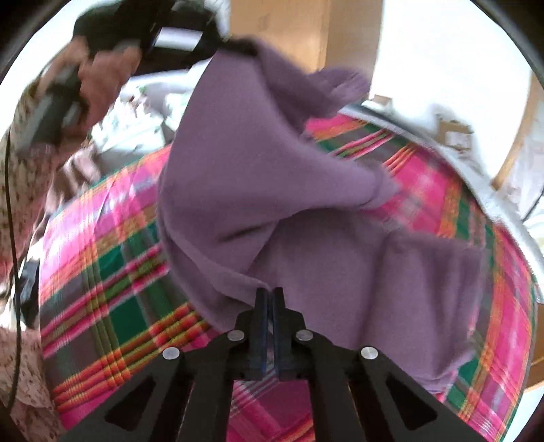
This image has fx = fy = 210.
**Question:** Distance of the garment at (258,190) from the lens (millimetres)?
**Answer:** about 138 mm

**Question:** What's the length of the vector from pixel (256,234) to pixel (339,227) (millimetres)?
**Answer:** about 87 mm

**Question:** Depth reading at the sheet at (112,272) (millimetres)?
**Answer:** about 168 mm

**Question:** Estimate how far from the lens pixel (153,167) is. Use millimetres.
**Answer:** about 279 mm

